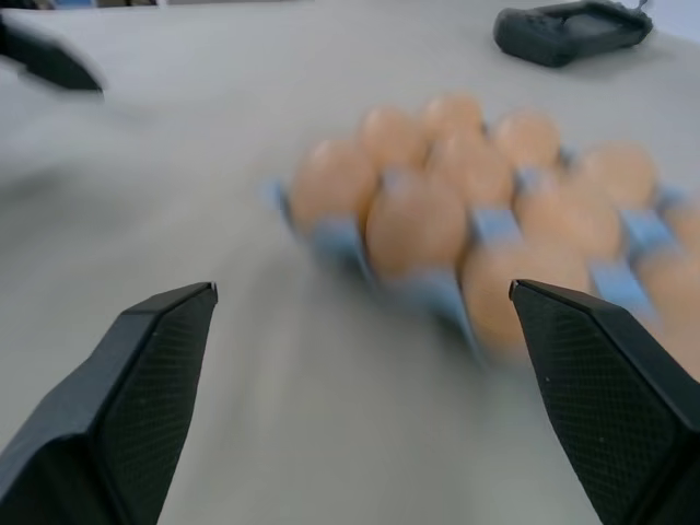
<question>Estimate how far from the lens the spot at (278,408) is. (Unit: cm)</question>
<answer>14.6 cm</answer>
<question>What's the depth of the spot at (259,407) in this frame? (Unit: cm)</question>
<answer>14.5 cm</answer>
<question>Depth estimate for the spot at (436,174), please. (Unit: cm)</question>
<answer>20.0 cm</answer>
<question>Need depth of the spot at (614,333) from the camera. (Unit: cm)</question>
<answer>6.8 cm</answer>
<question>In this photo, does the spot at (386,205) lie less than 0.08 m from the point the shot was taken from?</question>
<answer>No</answer>
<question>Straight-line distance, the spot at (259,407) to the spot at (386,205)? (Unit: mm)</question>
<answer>88 mm</answer>
